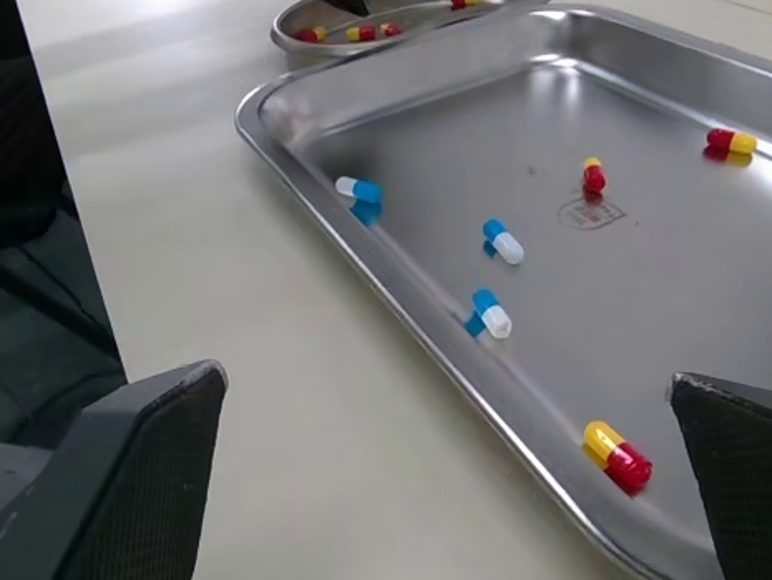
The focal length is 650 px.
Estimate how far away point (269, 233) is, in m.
0.27
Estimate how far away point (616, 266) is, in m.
0.23
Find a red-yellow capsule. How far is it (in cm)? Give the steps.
Position in the image: (616, 452)
Opposite edges: (586, 427), (645, 486)
Size in pixels = √((645 - 586)² + (486 - 427)²) = 83 px
Real size ≈ 2.0 cm
Depth = focal length × real size / size in pixels = 650 × 2.0 / 83 = 15.7 cm
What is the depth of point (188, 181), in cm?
30.4
